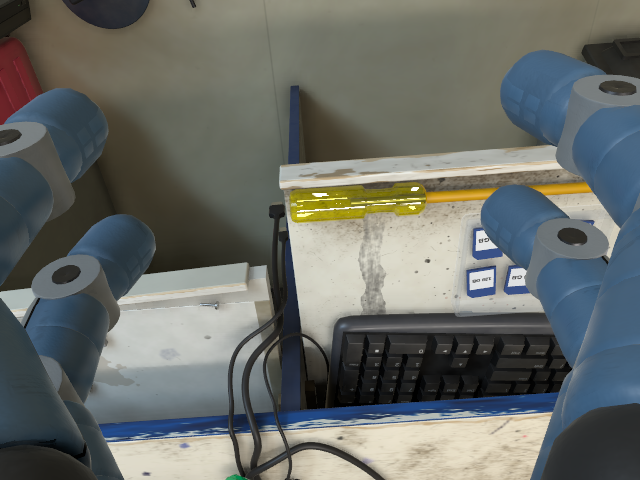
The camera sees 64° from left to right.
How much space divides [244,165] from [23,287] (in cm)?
49.0

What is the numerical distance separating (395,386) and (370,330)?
0.243 ft

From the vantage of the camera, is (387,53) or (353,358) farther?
(387,53)

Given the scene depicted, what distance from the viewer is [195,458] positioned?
0.42 metres

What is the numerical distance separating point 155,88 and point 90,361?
0.97 metres

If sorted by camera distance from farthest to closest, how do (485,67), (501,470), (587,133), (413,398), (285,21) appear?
(485,67)
(285,21)
(413,398)
(501,470)
(587,133)

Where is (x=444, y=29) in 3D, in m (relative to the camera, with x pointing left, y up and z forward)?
(-0.230, 0.389, 0.942)

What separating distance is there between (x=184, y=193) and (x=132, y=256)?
3.411 ft

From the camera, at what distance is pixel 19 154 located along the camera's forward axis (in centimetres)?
9.6

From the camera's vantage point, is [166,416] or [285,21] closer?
[166,416]

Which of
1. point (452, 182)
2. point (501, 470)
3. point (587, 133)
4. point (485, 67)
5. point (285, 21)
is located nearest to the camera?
point (587, 133)

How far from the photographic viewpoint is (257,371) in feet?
1.58

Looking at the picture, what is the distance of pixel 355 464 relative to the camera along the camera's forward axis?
1.384ft

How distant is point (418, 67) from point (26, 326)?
0.97m

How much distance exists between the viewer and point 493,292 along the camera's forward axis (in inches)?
17.24

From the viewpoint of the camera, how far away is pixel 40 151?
99 millimetres

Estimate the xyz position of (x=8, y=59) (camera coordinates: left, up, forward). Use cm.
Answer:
(53.7, 31.1, 87.8)

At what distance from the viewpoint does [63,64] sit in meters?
0.96

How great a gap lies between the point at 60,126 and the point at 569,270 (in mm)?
116

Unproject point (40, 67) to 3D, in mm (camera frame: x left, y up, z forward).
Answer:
(526, 325, 959)

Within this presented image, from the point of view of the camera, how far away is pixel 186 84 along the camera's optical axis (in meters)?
0.99

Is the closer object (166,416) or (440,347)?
(440,347)

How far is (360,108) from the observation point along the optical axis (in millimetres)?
1030
